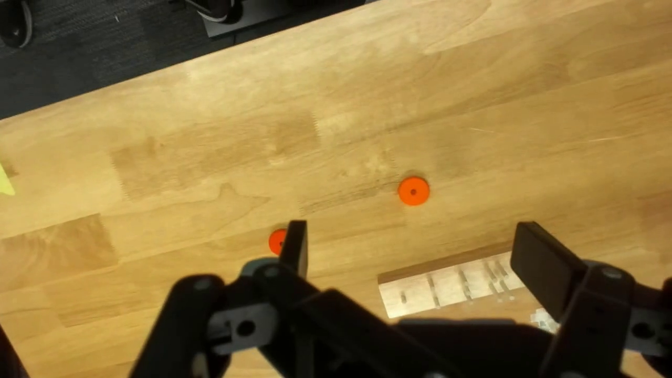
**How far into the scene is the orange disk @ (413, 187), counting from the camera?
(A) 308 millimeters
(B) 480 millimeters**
B

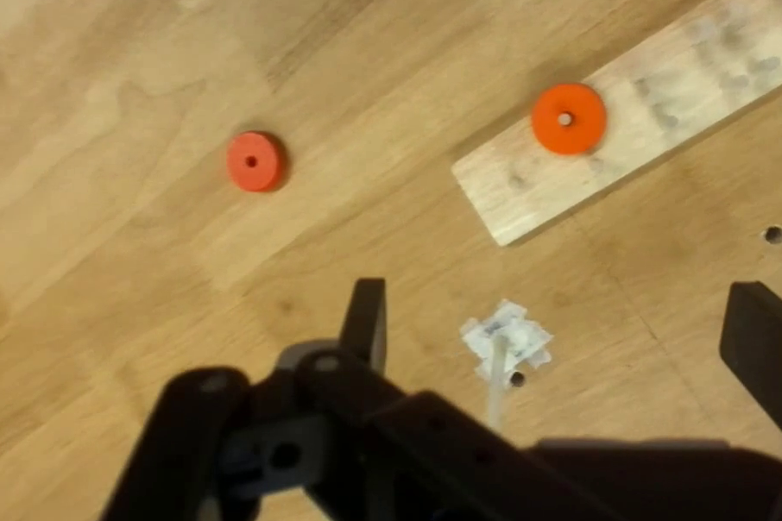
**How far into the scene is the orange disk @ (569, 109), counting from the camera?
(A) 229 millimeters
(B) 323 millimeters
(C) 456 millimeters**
B

